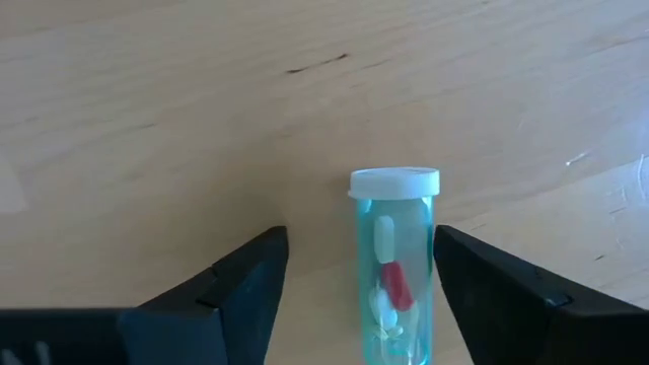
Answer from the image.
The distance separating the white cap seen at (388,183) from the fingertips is 1 in.
